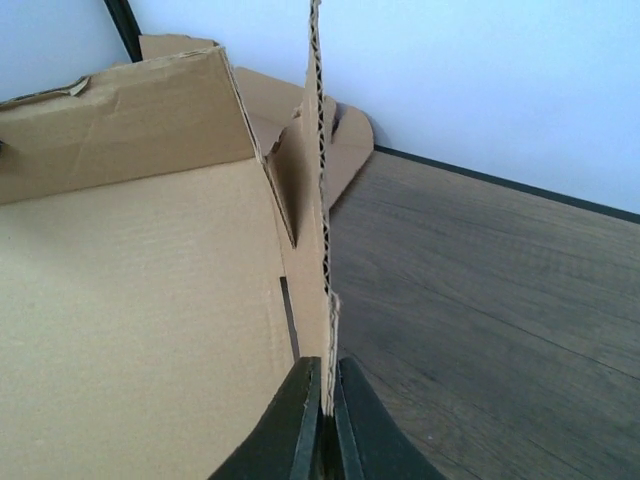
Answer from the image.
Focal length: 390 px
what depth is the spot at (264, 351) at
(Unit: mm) 185
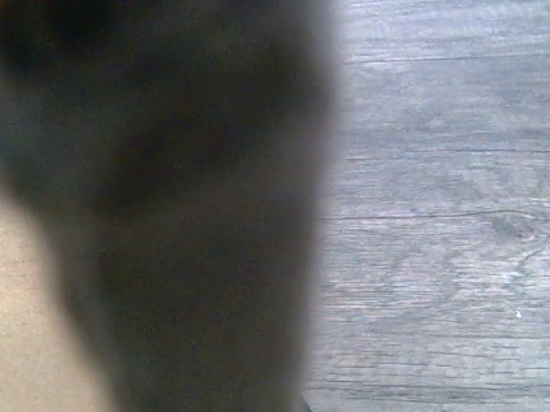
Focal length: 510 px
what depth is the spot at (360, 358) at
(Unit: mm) 198
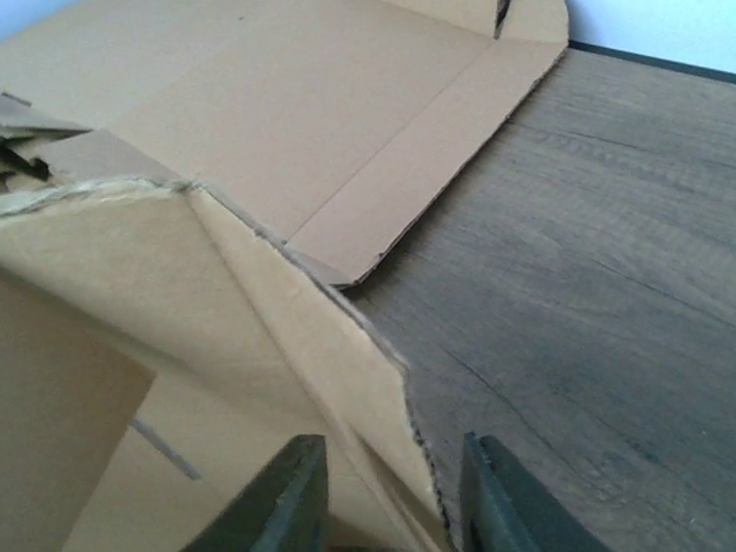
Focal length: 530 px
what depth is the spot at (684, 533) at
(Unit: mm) 188
